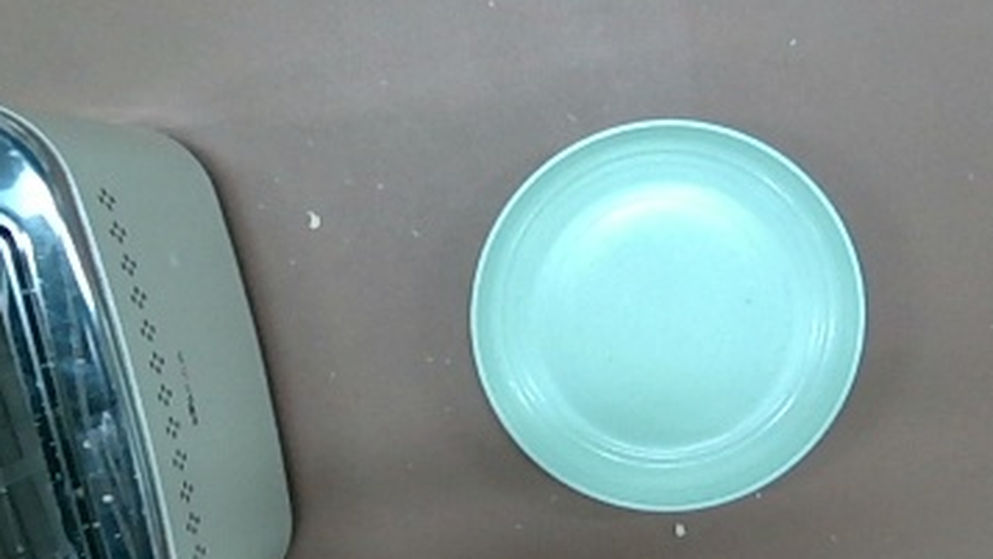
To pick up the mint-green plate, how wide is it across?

19.7 cm

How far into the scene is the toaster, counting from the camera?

It's about 38.1 cm away.

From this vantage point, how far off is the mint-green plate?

The mint-green plate sits about 55.8 cm away.

